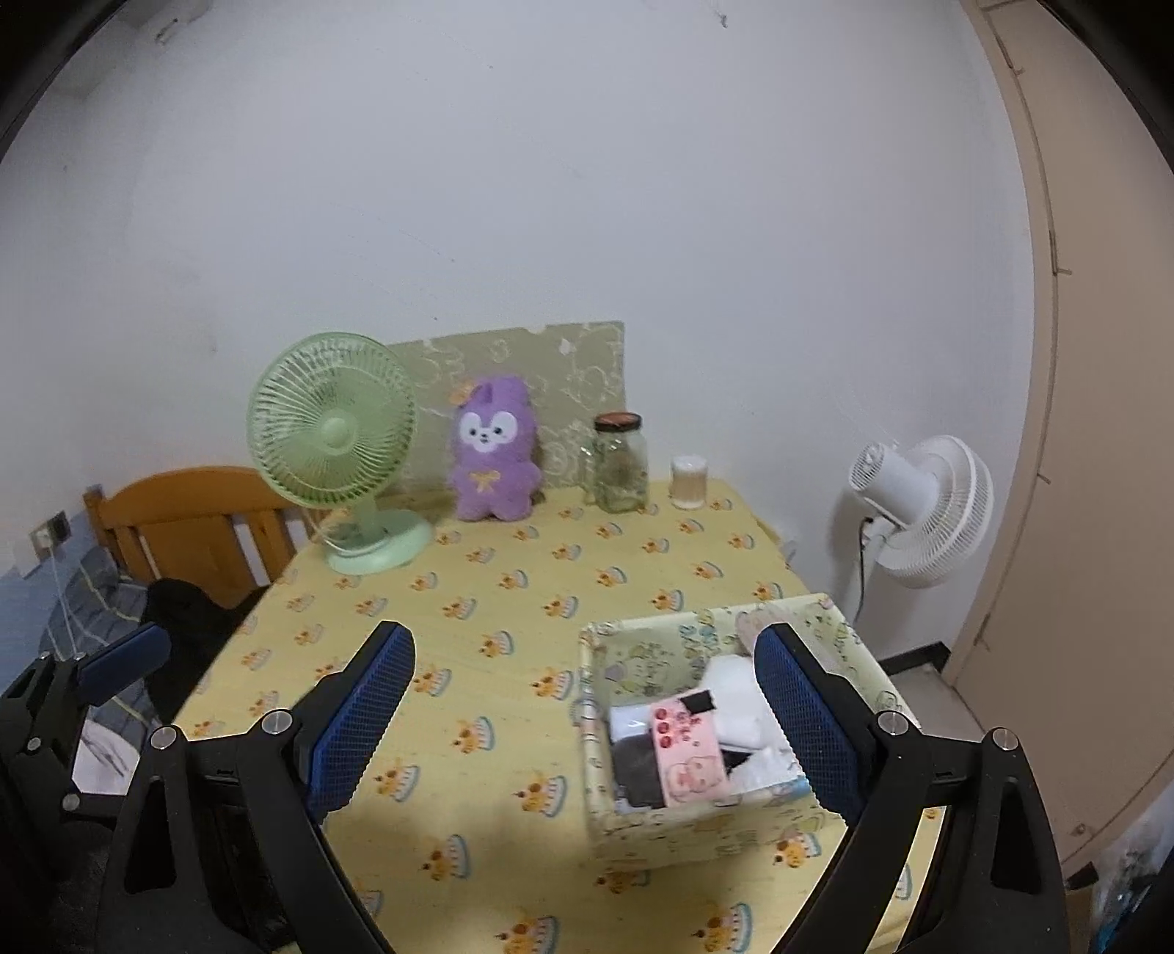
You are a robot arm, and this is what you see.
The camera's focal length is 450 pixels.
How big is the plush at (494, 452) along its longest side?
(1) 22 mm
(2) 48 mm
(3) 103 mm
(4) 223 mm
4

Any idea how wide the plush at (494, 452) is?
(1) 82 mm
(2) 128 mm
2

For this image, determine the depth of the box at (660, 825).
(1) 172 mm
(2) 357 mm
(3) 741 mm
1

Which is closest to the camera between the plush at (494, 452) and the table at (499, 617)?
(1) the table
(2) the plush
1

